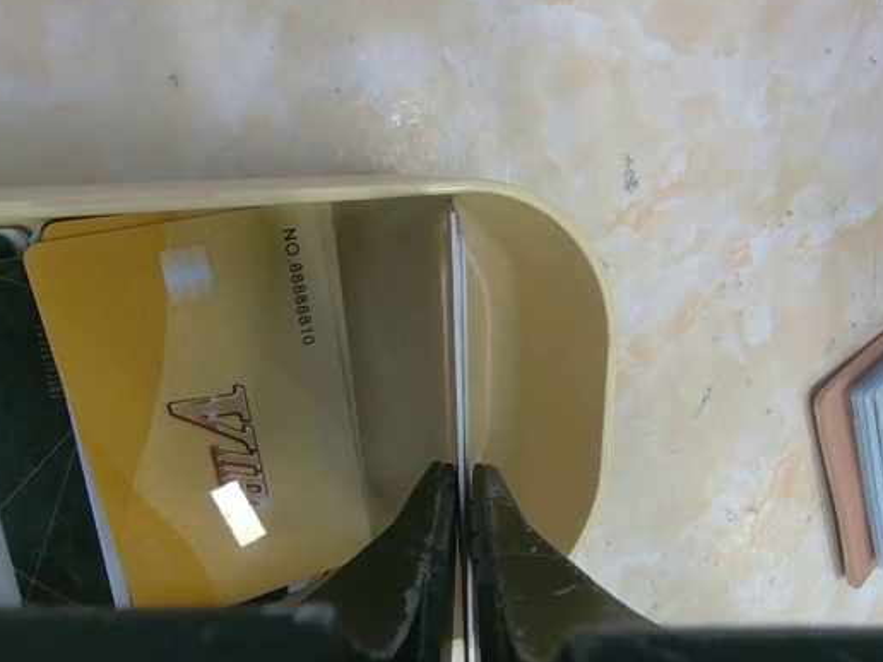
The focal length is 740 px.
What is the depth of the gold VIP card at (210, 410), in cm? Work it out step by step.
Real span ≈ 5.5 cm
Edges: (77, 431), (349, 389)
Span in pixels = √((349 - 77)² + (431 - 389)²) = 275 px
Distance = focal length × real span / span in pixels = 740 × 5.5 / 275 = 14.8 cm
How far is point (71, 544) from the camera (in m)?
0.146
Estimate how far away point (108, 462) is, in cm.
14.3
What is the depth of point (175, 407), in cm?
14.6
